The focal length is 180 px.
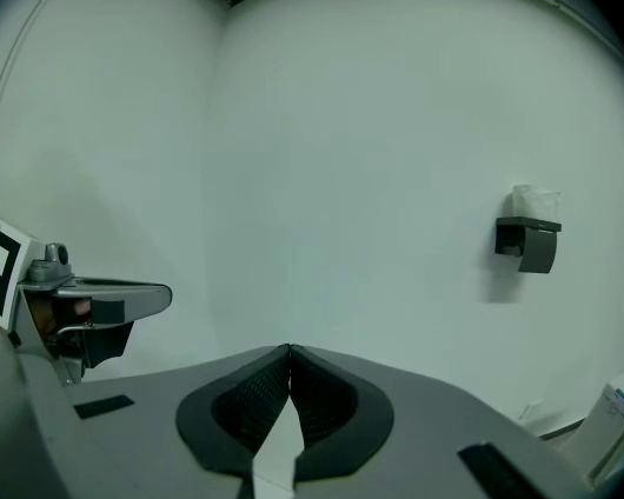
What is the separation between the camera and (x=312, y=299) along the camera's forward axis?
573 mm

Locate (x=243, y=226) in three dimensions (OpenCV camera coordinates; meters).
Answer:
(-0.254, -0.088, 0.629)

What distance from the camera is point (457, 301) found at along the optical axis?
1.436 feet

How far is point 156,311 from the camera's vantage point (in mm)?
111

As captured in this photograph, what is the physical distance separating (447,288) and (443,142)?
0.41m

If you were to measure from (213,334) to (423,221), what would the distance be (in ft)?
3.08

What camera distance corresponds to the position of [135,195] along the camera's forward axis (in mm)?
399

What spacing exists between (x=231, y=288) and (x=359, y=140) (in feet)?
2.31

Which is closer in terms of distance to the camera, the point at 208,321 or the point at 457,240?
the point at 457,240

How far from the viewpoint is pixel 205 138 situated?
25.51 inches

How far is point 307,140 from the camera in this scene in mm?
528

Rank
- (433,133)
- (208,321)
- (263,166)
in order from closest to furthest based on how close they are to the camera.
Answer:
(433,133) → (263,166) → (208,321)

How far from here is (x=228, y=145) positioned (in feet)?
2.02

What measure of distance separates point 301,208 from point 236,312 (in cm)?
50.6

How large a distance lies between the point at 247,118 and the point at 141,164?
0.42 m

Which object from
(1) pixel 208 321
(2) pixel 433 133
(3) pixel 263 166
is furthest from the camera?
(1) pixel 208 321

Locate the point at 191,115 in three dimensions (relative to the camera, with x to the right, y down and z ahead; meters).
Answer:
(-0.496, -0.585, 0.563)

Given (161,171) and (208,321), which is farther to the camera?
(208,321)

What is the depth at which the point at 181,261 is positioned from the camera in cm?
57.7

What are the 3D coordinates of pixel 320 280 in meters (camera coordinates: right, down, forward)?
(0.029, 0.099, 0.560)

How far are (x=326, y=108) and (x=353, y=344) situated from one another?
0.77 m

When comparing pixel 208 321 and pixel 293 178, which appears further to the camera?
pixel 208 321

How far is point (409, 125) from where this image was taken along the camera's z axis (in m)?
0.43
